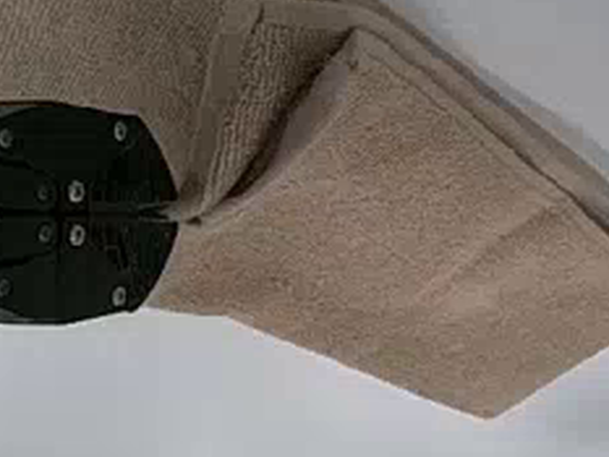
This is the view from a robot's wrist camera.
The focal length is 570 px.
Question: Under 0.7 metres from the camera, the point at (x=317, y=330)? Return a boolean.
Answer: True

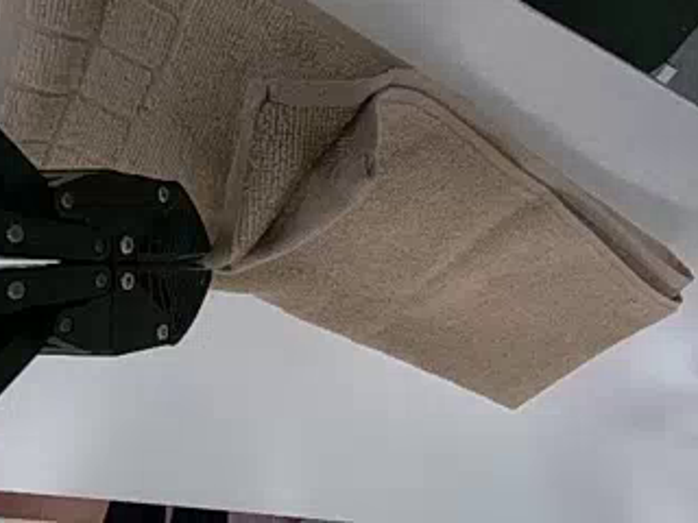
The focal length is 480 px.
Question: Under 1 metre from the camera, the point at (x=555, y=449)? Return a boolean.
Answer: True

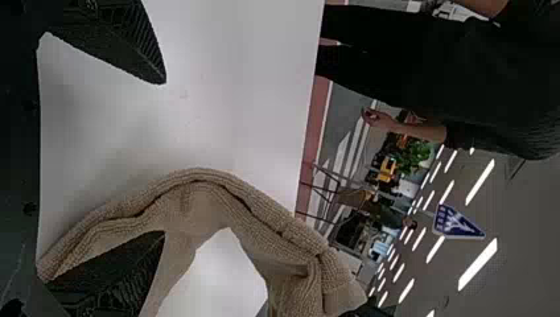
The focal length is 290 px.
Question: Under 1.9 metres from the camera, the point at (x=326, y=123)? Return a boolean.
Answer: False

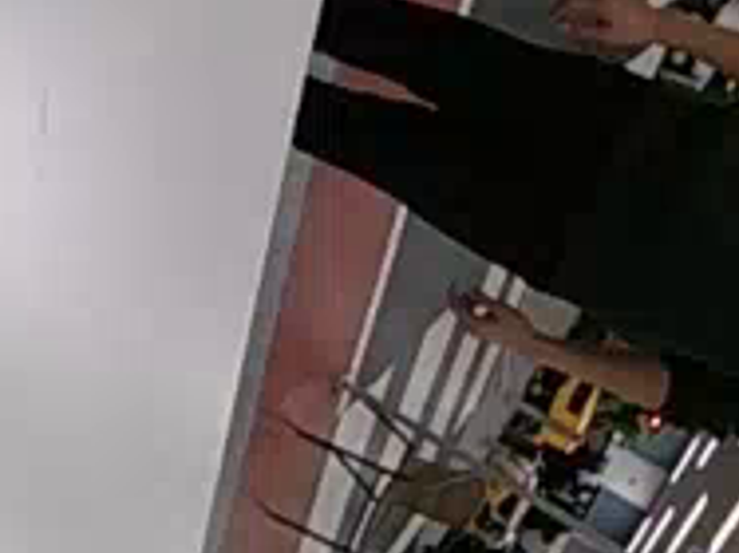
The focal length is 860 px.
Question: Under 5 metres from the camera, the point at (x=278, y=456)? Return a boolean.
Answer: True

